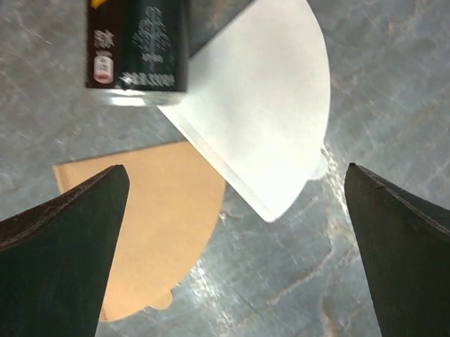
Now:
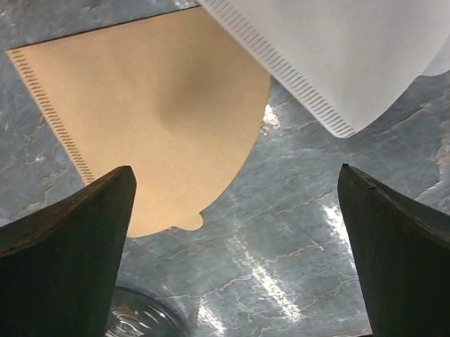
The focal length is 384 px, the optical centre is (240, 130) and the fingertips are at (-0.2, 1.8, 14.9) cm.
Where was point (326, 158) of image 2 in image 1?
[260, 237]
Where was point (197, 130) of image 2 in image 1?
[176, 220]
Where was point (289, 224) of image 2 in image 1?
[237, 296]
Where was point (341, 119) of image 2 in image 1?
[268, 209]
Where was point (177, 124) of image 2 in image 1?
[163, 215]
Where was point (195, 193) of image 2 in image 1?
[169, 272]
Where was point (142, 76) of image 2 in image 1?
[144, 182]
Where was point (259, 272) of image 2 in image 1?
out of view
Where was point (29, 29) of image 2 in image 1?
[74, 152]
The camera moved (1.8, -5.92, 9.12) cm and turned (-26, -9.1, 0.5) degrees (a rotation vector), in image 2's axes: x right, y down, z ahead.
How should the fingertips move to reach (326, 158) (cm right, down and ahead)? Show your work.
Match in image 1: (260, 237)
Lens distortion: small
Without the rotation = (260, 237) rotated by (26, 9.1, -0.5) degrees = (322, 59)
Shift in y = 59 − 158 = -99 px
Pixels from centre = 59 − 130 = -71 px
Depth = (focal length × move down − pixels from centre × move ahead) / shift = (384 × (-5.92) − (-71) × 9.12) / (-99) = (-2273.28 − (-647.52)) / (-99) = -1625.76 / (-99) = 16.4 cm
Right of the camera = (x − centre x) × depth / focal length = (326 − 240) × 16.4 / 384 = 3.7 cm
Down from the camera = (y − centre y) × depth / focal length = (158 − 130) × 16.4 / 384 = 1.2 cm
From the fingertips = (right, down, depth) − fingertips = (3.7, 1.2, 16.4) − (-0.2, 1.8, 14.9) = (3.9, -0.6, 1.5) cm
Between the fingers? maybe
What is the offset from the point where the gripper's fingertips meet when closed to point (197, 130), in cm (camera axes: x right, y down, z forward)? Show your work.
Match in image 1: (176, 220)
Lens distortion: small
Without the rotation = (176, 220) rotated by (26, 9.1, -0.5) degrees = (239, 43)
Shift in y = 43 − 130 = -87 px
Pixels from centre = 43 − 130 = -87 px
Depth = (focal length × move down − pixels from centre × move ahead) / shift = (384 × (-5.92) − (-87) × 9.12) / (-87) = (-2273.28 − (-793.44)) / (-87) = -1479.84 / (-87) = 17.0 cm
Right of the camera = (x − centre x) × depth / focal length = (197 − 240) × 17.0 / 384 = -1.9 cm
Down from the camera = (y − centre y) × depth / focal length = (130 − 130) × 17.0 / 384 = 0.0 cm
From the fingertips = (right, down, depth) − fingertips = (-1.9, 0.0, 17.0) − (-0.2, 1.8, 14.9) = (-1.7, -1.8, 2.1) cm
Between the fingers? no
